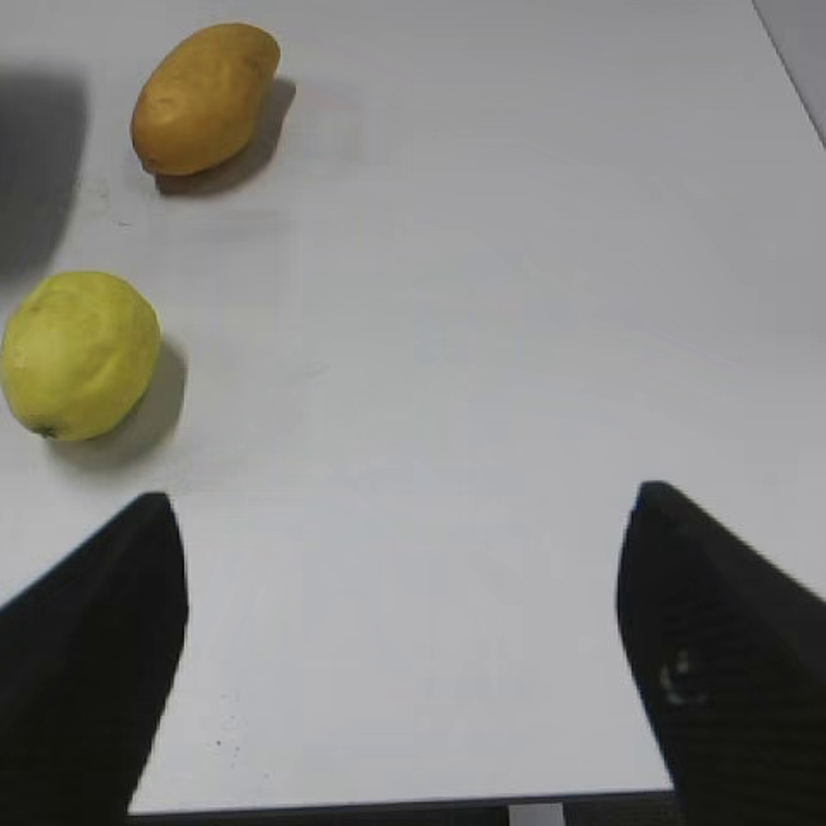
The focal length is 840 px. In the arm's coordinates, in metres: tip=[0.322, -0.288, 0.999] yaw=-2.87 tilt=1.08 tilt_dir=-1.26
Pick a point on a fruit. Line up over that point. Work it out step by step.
Fruit: at (81, 336)
Spot straight below the gripper: below the image
Offset right in the image ≈ -0.135 m
Offset up in the image ≈ 0.167 m
Image right, in the arm's axes = (cos(yaw), sin(yaw)) = (cos(-2.87), sin(-2.87)) = (-0.963, -0.268)
Image up, in the arm's axes = (-sin(yaw), cos(yaw)) = (0.268, -0.963)
Move = offset right × image right + offset up × image up = -0.135 × (-0.963, -0.268) + 0.167 × (0.268, -0.963) = (0.175, -0.125) m
Goal = tip + move = (0.322, -0.288) + (0.175, -0.125) = (0.497, -0.413) m
Distance to move = √(0.175² + (-0.125)²) = 0.215 m
Lined up already (within 0.02 m)? 0.215 ≥ 0.02, so no
